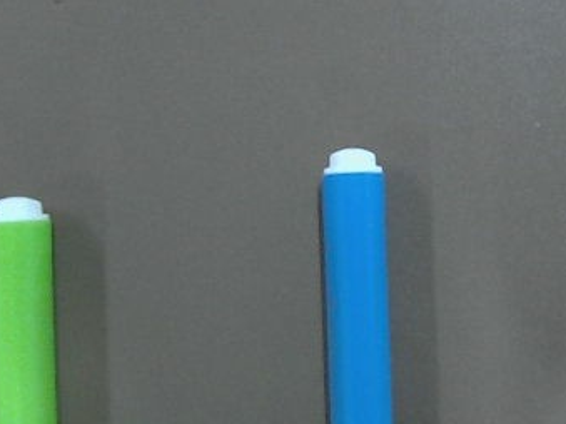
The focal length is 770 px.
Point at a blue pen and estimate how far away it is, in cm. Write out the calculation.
Location: (354, 231)
Opposite edges: (328, 354), (390, 352)
Span in the image = √((390 − 328)² + (354 − 352)²) = 62 px
True span ≈ 1.5 cm
Depth = focal length × true span ÷ span in the image = 770 × 1.5 ÷ 62 = 18.6 cm
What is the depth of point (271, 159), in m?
0.207
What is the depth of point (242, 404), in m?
0.202
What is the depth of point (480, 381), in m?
0.200
